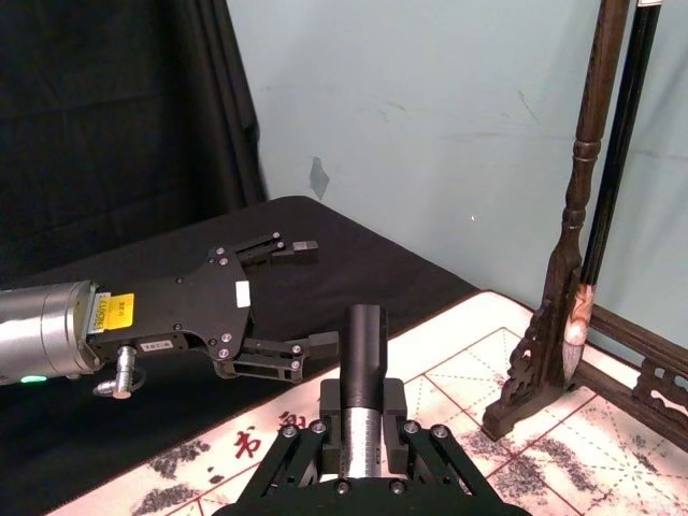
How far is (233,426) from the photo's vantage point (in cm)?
33.9

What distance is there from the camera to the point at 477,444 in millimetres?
303

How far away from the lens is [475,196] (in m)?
0.438

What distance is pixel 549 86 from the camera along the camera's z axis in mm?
334

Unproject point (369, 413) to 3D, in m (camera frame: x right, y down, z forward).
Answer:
(0.010, 0.057, 0.154)

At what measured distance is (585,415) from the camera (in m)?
0.313

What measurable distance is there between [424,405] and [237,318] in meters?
0.174

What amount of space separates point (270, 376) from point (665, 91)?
31.1cm

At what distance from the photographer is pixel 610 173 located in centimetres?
20.2

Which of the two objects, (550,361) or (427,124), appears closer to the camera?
(550,361)

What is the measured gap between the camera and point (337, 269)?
0.535 m

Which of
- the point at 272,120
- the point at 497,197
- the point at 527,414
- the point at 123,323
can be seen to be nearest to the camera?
the point at 123,323

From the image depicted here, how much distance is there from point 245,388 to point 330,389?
242mm

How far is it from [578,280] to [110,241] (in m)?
0.770

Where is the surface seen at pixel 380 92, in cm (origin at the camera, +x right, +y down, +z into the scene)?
(4.6, -19.5, 49.8)

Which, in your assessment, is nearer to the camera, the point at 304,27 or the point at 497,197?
the point at 497,197

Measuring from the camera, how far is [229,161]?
0.799 meters

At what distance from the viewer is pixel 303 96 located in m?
0.638

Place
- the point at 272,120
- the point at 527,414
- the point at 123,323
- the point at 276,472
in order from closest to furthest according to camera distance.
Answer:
the point at 276,472
the point at 123,323
the point at 527,414
the point at 272,120

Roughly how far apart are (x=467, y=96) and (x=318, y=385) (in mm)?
301

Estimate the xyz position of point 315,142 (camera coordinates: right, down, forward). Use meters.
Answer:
(-0.040, -0.180, 0.660)

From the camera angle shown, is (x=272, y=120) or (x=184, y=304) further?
(x=272, y=120)

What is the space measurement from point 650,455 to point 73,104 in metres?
0.841
